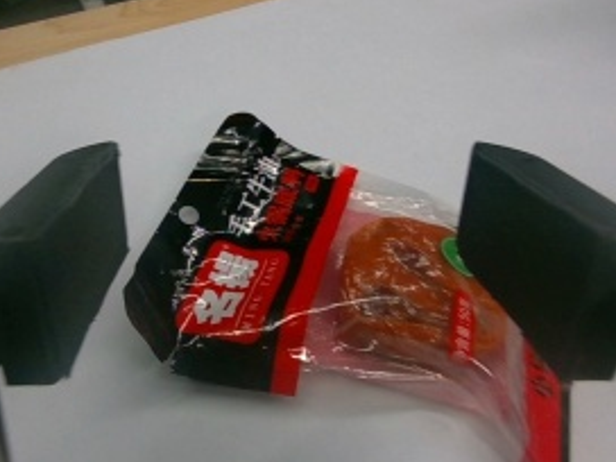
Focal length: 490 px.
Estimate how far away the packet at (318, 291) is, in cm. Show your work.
Real span ~ 14.8 cm
Edge pixels: (163, 221), (559, 400)
Apparent span = sqrt((559 - 163)**2 + (400 - 221)**2) = 435 px
Distance from the camera = focal length * real span / apparent span = 490 * 14.8 / 435 = 16.7 cm
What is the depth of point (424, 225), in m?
0.194
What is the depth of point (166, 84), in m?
0.273
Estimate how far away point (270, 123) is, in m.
0.255
